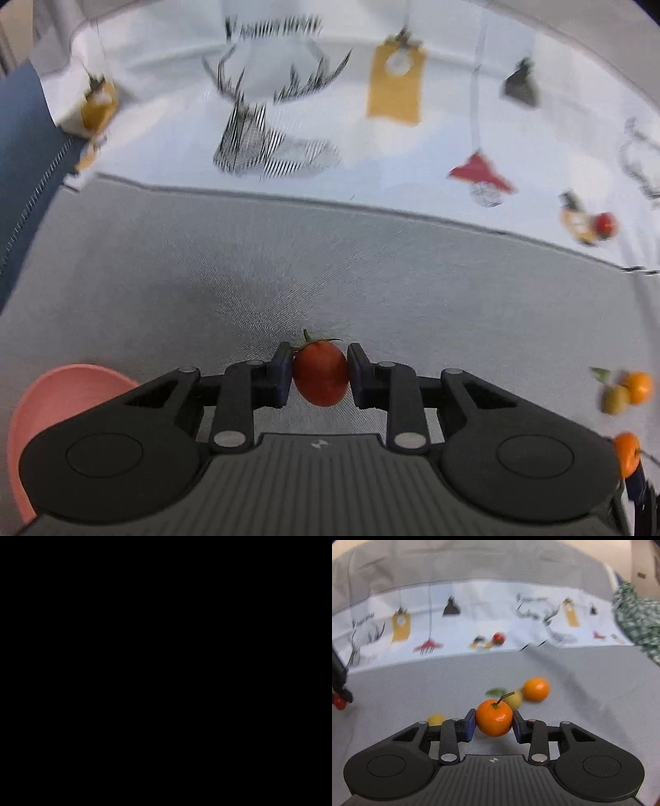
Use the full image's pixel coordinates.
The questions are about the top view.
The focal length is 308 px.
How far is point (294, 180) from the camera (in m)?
0.27
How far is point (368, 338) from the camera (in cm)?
20.7
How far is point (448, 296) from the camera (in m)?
0.22
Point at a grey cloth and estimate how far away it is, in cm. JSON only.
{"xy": [370, 268], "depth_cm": 23.1}
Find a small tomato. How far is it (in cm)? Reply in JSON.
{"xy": [322, 377], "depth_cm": 13.2}
